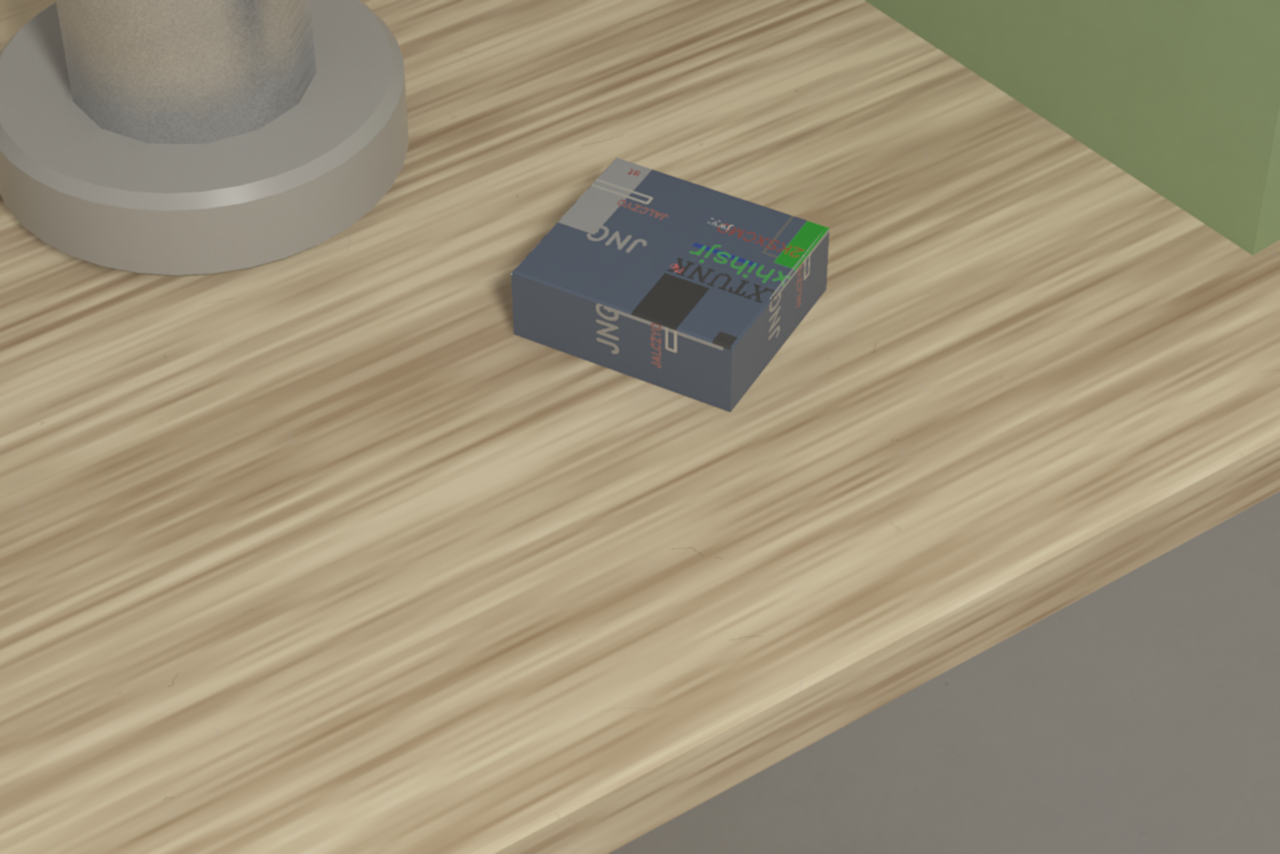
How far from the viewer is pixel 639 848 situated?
5.902ft

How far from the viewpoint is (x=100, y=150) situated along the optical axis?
3.135 ft

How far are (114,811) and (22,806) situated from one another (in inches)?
1.01

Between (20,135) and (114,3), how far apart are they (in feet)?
0.22

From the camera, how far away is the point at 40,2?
1.08m

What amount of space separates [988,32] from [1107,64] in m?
0.06

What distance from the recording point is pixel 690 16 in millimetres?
1073

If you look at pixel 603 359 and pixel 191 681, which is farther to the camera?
pixel 603 359

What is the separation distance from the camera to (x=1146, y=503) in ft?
2.89

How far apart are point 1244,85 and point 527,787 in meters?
0.34

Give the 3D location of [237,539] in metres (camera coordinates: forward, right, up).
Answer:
(0.870, -0.121, -0.034)

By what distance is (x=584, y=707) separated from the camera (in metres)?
0.82

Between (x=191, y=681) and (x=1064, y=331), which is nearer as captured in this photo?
(x=191, y=681)

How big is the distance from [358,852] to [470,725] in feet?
0.18

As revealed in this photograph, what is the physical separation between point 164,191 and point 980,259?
0.889ft

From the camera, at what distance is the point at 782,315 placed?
924 millimetres

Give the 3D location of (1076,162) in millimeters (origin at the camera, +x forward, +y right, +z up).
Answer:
(1006, 152, 92)

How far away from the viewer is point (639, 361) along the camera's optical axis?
0.92 metres

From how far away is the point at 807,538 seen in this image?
0.87 meters

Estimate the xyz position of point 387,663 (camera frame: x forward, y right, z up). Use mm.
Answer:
(832, -73, -68)
